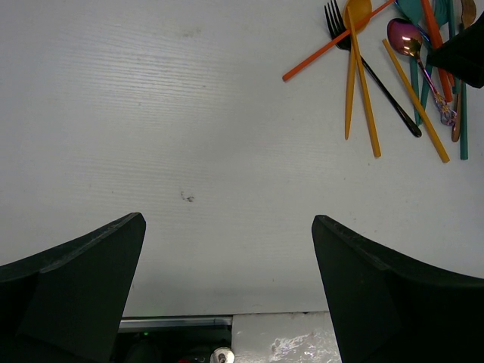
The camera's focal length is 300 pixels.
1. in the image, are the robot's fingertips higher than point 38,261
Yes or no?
yes
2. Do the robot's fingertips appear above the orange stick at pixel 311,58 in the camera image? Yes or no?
no
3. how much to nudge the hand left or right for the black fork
0.120 metres right
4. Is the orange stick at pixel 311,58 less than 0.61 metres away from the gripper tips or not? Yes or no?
yes
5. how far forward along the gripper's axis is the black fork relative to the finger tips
around 0.307 metres
